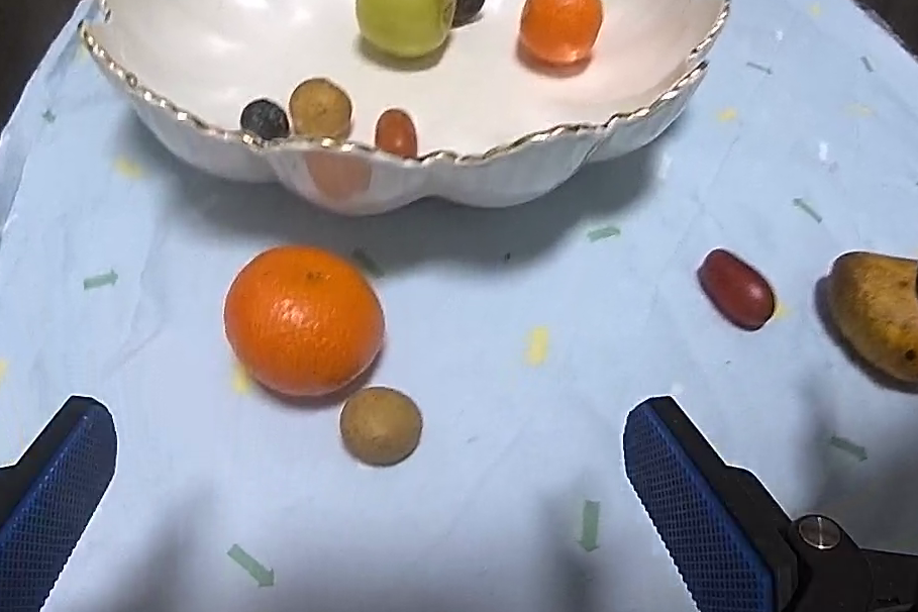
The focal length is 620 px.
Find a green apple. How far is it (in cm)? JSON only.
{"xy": [404, 7], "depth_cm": 26.7}
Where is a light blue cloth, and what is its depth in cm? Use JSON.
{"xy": [478, 599], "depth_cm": 14.2}
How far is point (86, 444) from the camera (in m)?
0.093
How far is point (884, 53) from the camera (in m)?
0.294
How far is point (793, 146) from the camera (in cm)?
24.9
